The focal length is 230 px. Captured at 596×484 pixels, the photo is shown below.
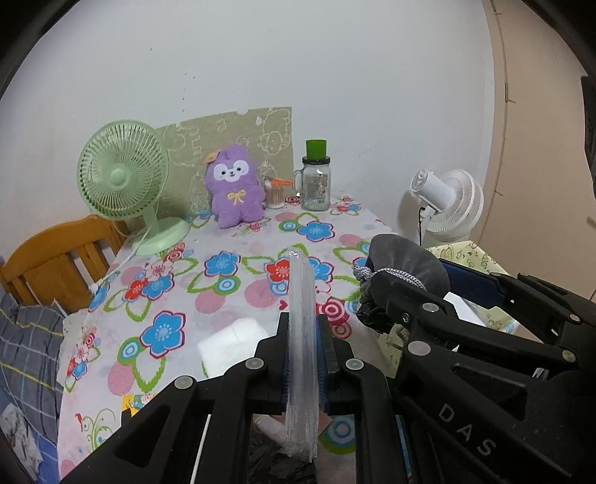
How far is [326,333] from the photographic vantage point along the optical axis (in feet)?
0.31

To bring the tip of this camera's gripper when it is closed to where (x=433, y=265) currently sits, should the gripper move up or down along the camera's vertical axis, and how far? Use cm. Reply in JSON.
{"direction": "up", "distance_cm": 3.1}

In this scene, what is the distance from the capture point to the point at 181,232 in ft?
1.73

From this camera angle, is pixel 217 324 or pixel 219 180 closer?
pixel 217 324

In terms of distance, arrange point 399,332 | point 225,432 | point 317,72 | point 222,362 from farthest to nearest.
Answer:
point 317,72 → point 222,362 → point 399,332 → point 225,432

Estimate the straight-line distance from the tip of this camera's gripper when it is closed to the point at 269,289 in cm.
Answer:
24.4

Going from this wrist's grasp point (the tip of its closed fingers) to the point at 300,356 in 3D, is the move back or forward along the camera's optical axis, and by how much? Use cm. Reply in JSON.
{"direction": "back", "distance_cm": 4.3}

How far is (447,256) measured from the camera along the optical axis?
28.3 cm

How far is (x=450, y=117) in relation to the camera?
2.213 ft

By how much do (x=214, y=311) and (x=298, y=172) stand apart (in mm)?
421

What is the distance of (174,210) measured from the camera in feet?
2.00

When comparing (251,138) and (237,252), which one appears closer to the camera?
(237,252)

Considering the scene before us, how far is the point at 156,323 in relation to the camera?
0.31 metres

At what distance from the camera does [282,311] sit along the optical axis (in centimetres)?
33.3

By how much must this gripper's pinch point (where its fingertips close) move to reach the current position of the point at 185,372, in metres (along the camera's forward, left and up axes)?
(0.114, 0.149, -0.111)

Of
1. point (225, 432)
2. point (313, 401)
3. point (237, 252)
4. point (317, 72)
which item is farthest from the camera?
point (317, 72)

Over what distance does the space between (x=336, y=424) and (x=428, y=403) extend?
20.5 centimetres

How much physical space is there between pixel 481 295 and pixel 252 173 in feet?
1.83

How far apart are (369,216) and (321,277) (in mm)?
273

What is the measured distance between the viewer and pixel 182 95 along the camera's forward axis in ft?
1.42

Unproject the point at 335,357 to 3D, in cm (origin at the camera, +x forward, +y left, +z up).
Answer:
(7.6, -1.2, -3.5)

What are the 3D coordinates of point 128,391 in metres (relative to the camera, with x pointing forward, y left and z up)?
(0.206, 0.233, -0.178)

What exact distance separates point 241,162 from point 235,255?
259 mm

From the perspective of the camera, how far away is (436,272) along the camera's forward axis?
123mm

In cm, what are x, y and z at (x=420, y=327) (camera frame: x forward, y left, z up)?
(7.2, -4.3, -2.4)

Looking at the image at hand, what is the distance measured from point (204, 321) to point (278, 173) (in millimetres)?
498

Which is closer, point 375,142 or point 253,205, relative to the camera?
point 253,205
